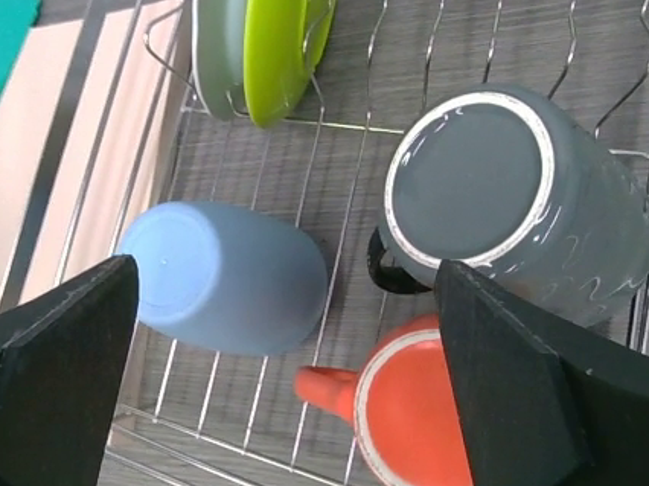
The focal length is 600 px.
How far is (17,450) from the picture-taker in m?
0.090

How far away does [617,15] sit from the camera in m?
0.333

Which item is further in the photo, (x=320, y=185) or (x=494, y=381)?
(x=320, y=185)

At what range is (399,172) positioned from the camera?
0.246 meters

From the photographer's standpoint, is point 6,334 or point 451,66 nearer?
point 6,334

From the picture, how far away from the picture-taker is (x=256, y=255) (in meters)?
0.254

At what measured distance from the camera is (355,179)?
362 mm

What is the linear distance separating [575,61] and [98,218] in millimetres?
320

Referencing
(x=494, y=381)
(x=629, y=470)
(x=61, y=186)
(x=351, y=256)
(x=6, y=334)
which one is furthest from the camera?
(x=61, y=186)

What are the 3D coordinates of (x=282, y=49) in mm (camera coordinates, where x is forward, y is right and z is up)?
(277, -20, 92)

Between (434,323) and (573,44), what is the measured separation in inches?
8.51

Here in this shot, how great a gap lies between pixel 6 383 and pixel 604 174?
19.6 cm

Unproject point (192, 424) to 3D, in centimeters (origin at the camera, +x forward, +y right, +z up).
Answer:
(37.0, -8.1, -11.1)

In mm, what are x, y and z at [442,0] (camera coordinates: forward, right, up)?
(362, 73, 150)

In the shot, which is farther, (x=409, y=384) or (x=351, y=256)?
(x=351, y=256)

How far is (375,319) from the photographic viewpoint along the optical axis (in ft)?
1.135

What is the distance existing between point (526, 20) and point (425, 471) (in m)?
0.270

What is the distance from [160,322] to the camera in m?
0.239

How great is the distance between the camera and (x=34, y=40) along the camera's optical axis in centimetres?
47.6

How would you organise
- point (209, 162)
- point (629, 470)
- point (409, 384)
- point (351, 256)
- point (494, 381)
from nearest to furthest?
point (629, 470)
point (494, 381)
point (409, 384)
point (351, 256)
point (209, 162)

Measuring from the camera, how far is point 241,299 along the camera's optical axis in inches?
9.68

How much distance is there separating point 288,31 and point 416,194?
0.102m

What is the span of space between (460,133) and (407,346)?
0.282 feet
